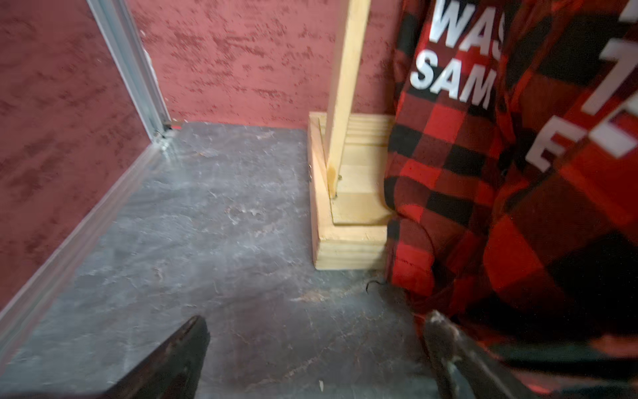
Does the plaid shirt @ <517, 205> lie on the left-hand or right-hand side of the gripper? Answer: Right.
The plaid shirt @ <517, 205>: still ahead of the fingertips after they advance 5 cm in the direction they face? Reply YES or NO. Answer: YES.
